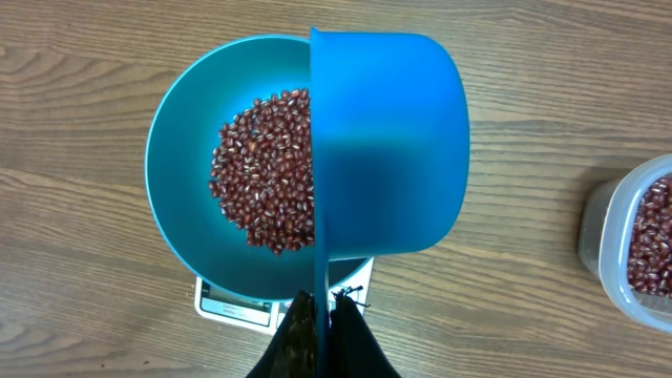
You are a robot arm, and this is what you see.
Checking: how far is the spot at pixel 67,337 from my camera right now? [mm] 346 millimeters
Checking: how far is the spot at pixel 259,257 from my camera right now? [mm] 257 millimeters
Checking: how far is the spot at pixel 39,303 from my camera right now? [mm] 348 millimeters
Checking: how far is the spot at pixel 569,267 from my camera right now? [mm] 290 millimeters
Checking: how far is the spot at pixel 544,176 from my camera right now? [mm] 290 millimeters
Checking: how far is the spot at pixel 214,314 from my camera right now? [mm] 311 millimeters
